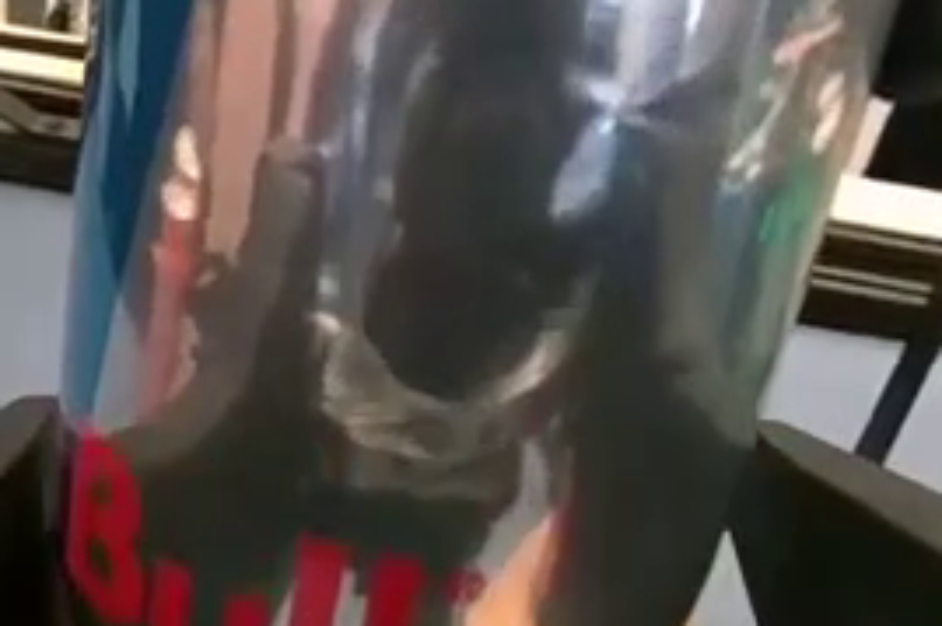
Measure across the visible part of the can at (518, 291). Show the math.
Actual span ~ 4.8 cm
Edges: (76, 254), (792, 315)
Apparent span = sqrt((792 - 76)**2 + (315 - 254)**2) = 719 px
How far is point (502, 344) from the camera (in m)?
0.068
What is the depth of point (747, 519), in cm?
10.5
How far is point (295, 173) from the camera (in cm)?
6.6
